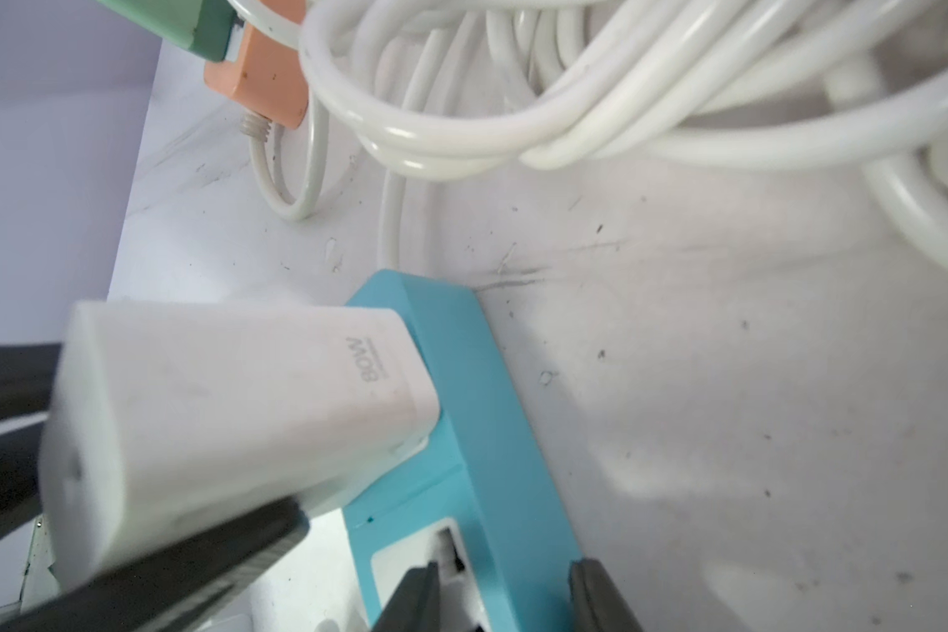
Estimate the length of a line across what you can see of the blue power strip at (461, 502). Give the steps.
True span ≈ 5.7 cm
Edge pixels: (347, 529), (552, 482)
Span in pixels = √((552 - 347)² + (529 - 482)²) = 210 px
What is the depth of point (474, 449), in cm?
10.0
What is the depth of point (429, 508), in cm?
9.9
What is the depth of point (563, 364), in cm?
11.8
